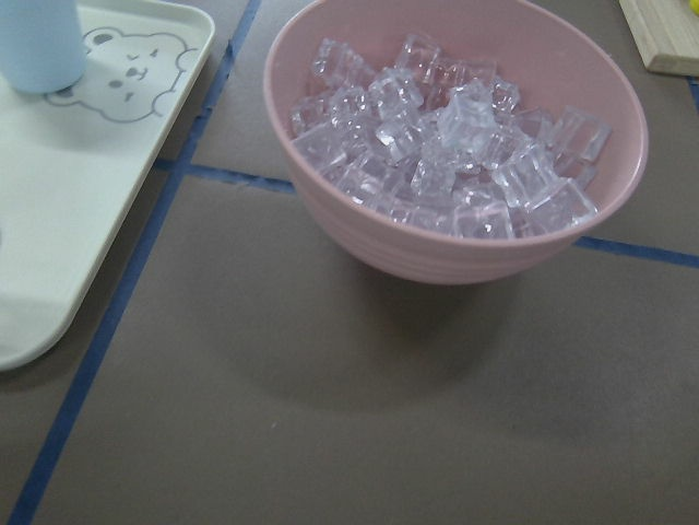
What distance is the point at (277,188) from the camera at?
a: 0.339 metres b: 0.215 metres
a: 0.339 metres

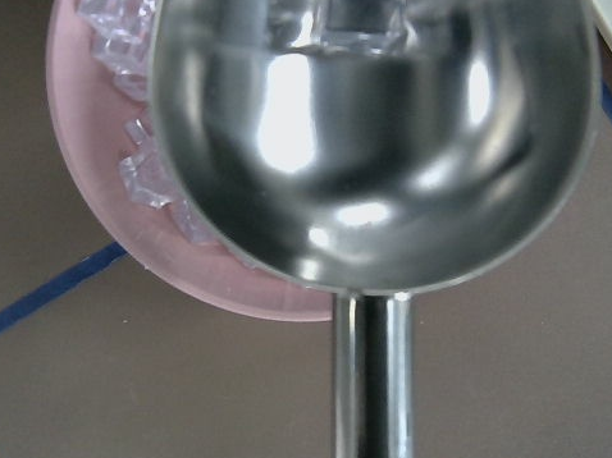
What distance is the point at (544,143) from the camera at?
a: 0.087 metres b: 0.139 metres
b: 0.139 metres

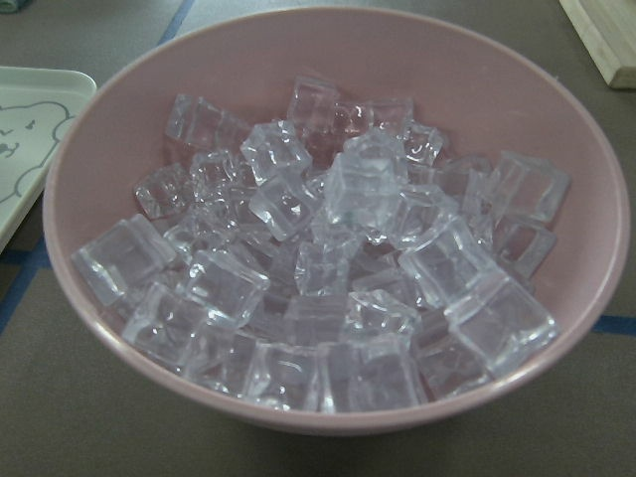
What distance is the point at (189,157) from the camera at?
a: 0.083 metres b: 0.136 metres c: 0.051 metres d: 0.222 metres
d: 0.222 metres

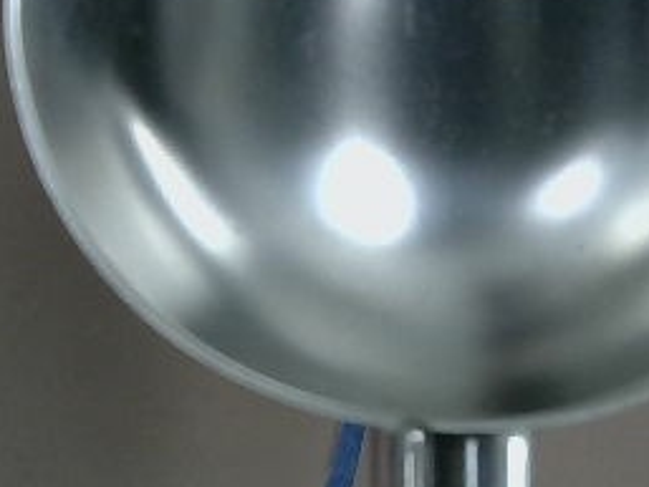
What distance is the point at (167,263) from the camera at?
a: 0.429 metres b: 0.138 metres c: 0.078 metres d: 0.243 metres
b: 0.138 metres

